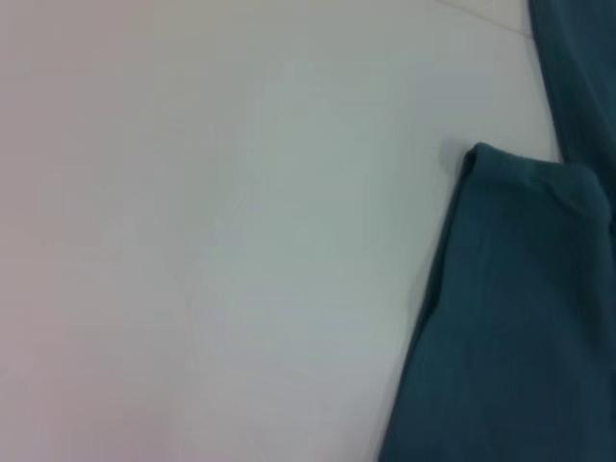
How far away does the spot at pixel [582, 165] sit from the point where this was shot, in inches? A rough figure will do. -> Approximately 11 inches.
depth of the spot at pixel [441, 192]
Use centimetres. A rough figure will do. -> Approximately 26 centimetres.
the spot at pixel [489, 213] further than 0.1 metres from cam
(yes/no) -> Yes.
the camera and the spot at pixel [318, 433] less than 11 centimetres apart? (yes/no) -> No.
